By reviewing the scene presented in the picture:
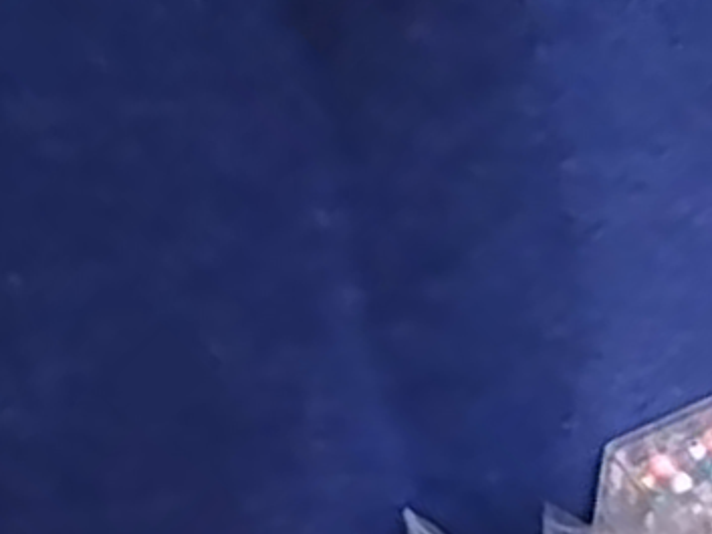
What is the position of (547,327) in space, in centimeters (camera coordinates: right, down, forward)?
(8.6, 2.7, 65.2)

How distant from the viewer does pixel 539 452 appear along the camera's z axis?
72.5 cm

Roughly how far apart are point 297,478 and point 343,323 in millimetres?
96

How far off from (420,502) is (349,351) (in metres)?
0.137

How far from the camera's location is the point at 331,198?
52.8 centimetres

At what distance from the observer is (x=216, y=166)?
0.496 m

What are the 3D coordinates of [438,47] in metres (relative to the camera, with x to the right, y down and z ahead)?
(0.028, -0.075, 0.499)

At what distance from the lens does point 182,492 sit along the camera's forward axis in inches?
24.08

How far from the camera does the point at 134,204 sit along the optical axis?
0.493 m

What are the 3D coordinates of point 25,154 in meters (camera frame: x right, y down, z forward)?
(-0.103, -0.035, 0.457)

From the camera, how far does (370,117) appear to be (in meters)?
0.506

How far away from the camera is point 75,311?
51.1 centimetres

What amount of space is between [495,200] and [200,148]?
13.5 centimetres

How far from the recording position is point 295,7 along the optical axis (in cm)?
46.1

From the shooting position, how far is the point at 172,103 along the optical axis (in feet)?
1.538

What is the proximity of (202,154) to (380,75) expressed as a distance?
6.6 centimetres

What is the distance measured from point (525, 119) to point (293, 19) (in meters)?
0.119
